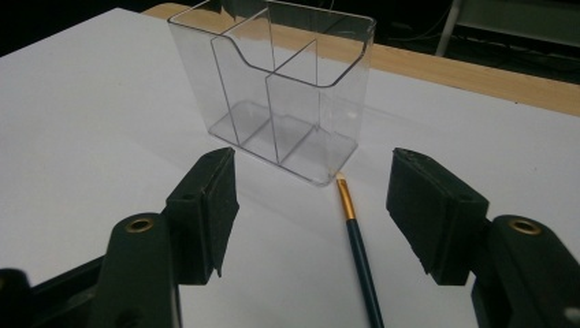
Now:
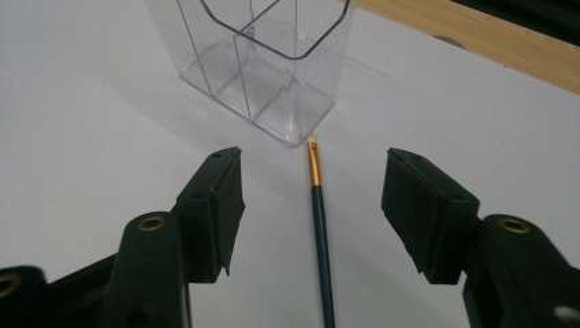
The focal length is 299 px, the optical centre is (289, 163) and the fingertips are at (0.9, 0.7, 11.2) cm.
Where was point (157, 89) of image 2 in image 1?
[187, 145]
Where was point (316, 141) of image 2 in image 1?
[345, 178]
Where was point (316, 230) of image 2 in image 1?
[357, 263]
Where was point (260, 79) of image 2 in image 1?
[286, 130]
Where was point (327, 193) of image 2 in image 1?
[362, 226]
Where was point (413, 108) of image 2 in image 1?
[436, 144]
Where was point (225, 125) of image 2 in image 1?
[252, 170]
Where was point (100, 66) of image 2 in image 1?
[135, 129]
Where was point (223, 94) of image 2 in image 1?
[250, 144]
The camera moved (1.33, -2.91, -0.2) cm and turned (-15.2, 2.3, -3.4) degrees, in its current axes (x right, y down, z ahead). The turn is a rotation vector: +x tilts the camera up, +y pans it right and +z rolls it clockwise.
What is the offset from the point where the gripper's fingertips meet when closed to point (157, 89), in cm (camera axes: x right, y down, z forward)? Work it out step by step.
Same point in image 1: (187, 145)
Lens distortion: small
Corrected for the turn = (187, 145) rotated by (15.2, -2.3, 3.4) degrees = (171, 54)
Shift in y = 54 - 89 = -35 px
Pixels from centre = 54 - 163 = -109 px
Depth = (focal length × move down - pixels from centre × move ahead) / shift = (299 × (-2.91) - (-109) × (-0.2)) / (-35) = (-870.09 - 21.8) / (-35) = -891.89 / (-35) = 25.5 cm
Right of the camera = (x - centre x) × depth / focal length = (157 - 289) × 25.5 / 299 = -11.3 cm
Down from the camera = (y - centre y) × depth / focal length = (89 - 163) × 25.5 / 299 = -6.3 cm
Offset = (right, down, depth) - fingertips = (-11.3, -6.3, 25.5) - (0.9, 0.7, 11.2) = (-12.2, -7.0, 14.3) cm
Between the fingers? no
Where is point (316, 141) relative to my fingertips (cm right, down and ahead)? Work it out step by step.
Same point in image 1: (345, 178)
Lens distortion: small
Corrected for the turn = (345, 178) rotated by (15.2, -2.3, 3.4) degrees = (335, 101)
Shift in y = 101 - 141 = -40 px
Pixels from centre = 101 - 163 = -62 px
Depth = (focal length × move down - pixels from centre × move ahead) / shift = (299 × (-2.91) - (-62) × (-0.2)) / (-40) = (-870.09 - 12.4) / (-40) = -882.49 / (-40) = 22.1 cm
Right of the camera = (x - centre x) × depth / focal length = (316 - 289) × 22.1 / 299 = 2.0 cm
Down from the camera = (y - centre y) × depth / focal length = (141 - 163) × 22.1 / 299 = -1.6 cm
Offset = (right, down, depth) - fingertips = (2.0, -1.6, 22.1) - (0.9, 0.7, 11.2) = (1.1, -2.3, 10.9) cm
Between the fingers? no
